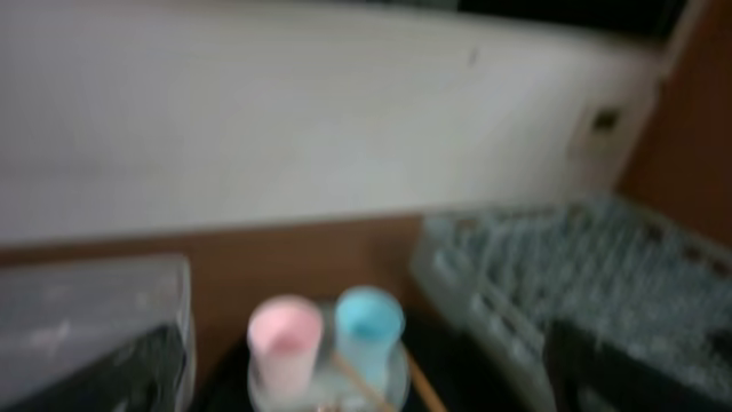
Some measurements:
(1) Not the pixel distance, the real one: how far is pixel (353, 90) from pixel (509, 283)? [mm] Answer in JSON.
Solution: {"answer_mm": 423}
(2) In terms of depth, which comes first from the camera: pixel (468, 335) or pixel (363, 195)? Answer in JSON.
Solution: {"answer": "pixel (468, 335)"}
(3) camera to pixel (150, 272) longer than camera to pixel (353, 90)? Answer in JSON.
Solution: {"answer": false}
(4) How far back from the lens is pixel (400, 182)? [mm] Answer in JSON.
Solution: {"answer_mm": 783}
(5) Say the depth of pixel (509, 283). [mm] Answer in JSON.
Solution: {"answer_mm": 622}
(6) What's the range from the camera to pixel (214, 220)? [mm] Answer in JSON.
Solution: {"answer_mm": 686}
